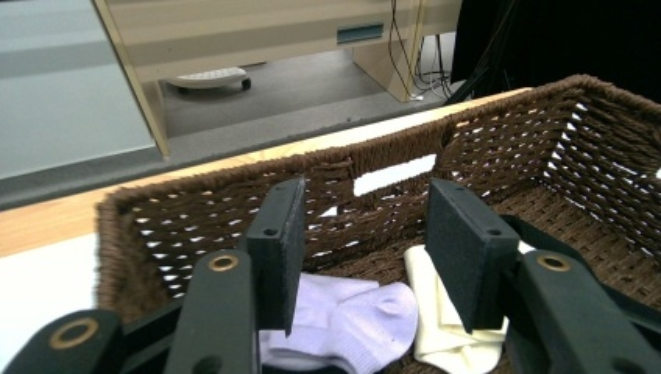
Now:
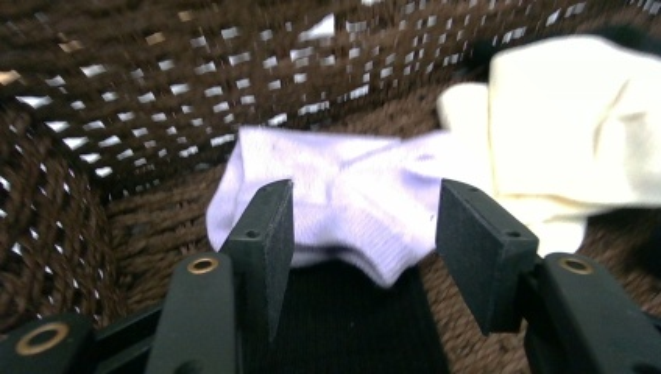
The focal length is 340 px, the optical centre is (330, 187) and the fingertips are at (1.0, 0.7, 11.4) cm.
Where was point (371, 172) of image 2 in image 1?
[356, 307]
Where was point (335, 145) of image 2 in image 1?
[335, 286]
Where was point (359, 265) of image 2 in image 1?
[345, 369]
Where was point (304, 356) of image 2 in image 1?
out of view
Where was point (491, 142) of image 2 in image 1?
[437, 287]
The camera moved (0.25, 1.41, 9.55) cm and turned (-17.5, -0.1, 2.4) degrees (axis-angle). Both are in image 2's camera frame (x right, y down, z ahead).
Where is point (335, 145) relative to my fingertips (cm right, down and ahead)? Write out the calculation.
Same point in image 1: (335, 286)
Lens distortion: small
With the camera's turn undone = (335, 286) rotated by (17.5, 0.1, -2.4) degrees = (337, 179)
Shift in y = 179 − 145 = 34 px
Pixels from centre = 179 − 187 = -8 px
Depth = (focal length × move down − pixels from centre × move ahead) / shift = (340 × 1.41 − (-8) × 9.55) / 34 = (479.4 − (-76.4)) / 34 = 555.8 / 34 = 16.3 cm
Right of the camera = (x − centre x) × depth / focal length = (335 − 330) × 16.3 / 340 = 0.2 cm
Down from the camera = (y − centre y) × depth / focal length = (145 − 187) × 16.3 / 340 = -2.0 cm
Offset = (right, down, depth) − fingertips = (0.2, -2.0, 16.3) − (1.0, 0.7, 11.4) = (-0.8, -2.7, 4.9) cm
If I closed now, would that point be between the fingertips? no
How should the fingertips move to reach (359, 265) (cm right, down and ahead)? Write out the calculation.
Same point in image 1: (345, 369)
Lens distortion: small, but there's too little parallax to triangulate reliably
Estimated depth ≈ 11.9 cm
Right of the camera = (x − centre x) × depth / focal length = (359 − 330) × 11.9 / 340 = 1.0 cm
Down from the camera = (y − centre y) × depth / focal length = (265 − 187) × 11.9 / 340 = 2.7 cm
Offset = (right, down, depth) − fingertips = (1.0, 2.7, 11.9) − (1.0, 0.7, 11.4) = (0.0, 2.0, 0.5) cm
If I closed now, would that point be between the fingertips? no
